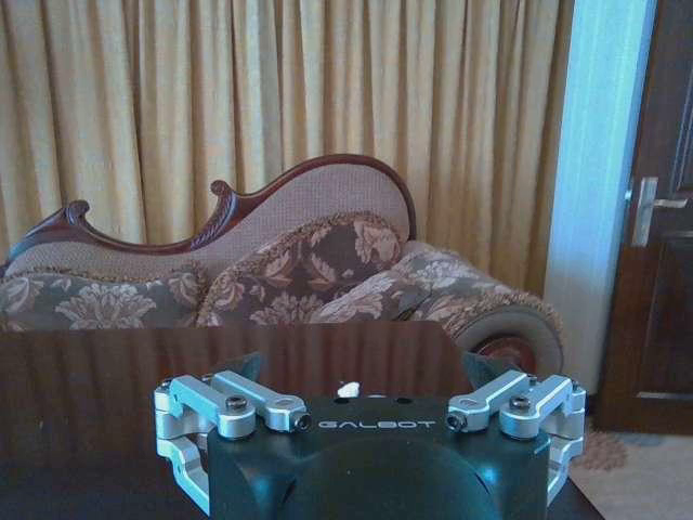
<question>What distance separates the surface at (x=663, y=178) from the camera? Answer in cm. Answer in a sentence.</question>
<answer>The surface at (x=663, y=178) has a depth from the camera of 147.1 centimetres.</answer>
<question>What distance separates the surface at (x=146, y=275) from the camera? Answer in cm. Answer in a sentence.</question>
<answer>The surface at (x=146, y=275) has a depth from the camera of 160.3 centimetres.</answer>
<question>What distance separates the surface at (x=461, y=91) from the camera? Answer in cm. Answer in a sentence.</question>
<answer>The surface at (x=461, y=91) has a depth from the camera of 228.4 centimetres.</answer>
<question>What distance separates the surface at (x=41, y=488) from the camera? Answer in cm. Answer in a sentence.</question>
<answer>The surface at (x=41, y=488) has a depth from the camera of 30.6 centimetres.</answer>
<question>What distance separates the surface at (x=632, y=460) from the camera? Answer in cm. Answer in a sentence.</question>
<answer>The surface at (x=632, y=460) has a depth from the camera of 153.2 centimetres.</answer>
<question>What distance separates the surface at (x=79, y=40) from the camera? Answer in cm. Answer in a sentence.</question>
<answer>The surface at (x=79, y=40) has a depth from the camera of 200.7 centimetres.</answer>
